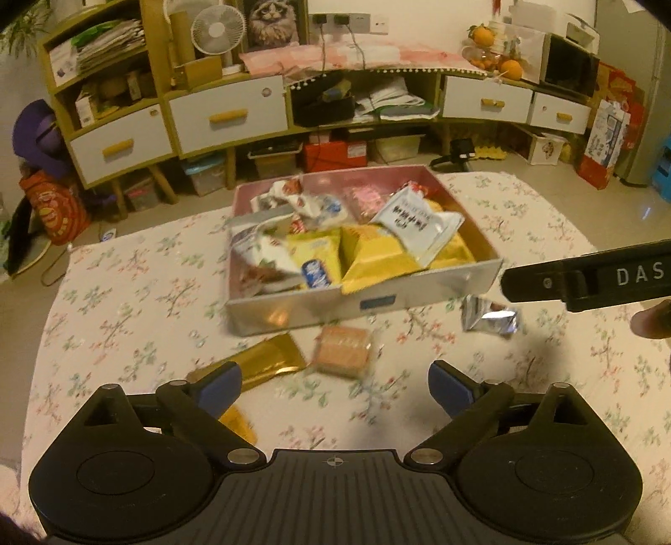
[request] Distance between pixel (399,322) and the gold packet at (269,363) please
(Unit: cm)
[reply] about 11.8 cm
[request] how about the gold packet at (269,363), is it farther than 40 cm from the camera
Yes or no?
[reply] no
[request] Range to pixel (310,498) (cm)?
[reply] about 4.8 cm
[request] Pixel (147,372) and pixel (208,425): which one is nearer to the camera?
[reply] pixel (208,425)
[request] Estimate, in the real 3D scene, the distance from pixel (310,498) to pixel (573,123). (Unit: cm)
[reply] about 176.2 cm
